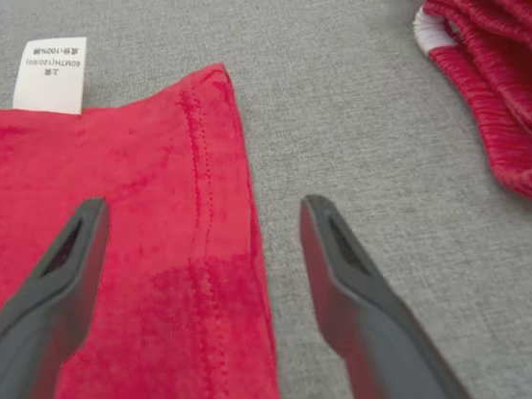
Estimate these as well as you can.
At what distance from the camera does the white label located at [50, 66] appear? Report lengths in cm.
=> 18.3 cm
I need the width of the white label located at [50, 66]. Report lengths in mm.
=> 25 mm
